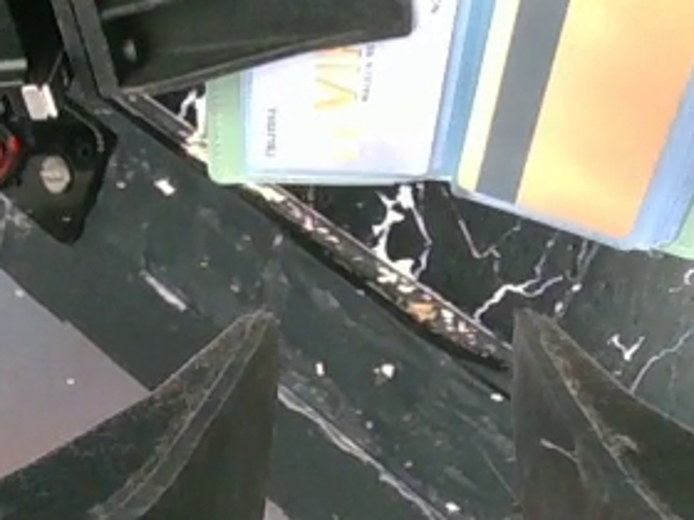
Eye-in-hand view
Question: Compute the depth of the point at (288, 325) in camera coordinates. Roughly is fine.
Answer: Roughly 18 in

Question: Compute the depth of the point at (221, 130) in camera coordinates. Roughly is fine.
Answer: Roughly 11 in

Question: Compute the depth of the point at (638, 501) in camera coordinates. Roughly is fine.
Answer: Roughly 3 in

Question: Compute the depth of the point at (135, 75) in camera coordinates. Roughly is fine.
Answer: Roughly 10 in

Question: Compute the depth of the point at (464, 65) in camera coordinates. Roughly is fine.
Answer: Roughly 10 in

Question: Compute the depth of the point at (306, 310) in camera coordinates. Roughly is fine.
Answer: Roughly 18 in

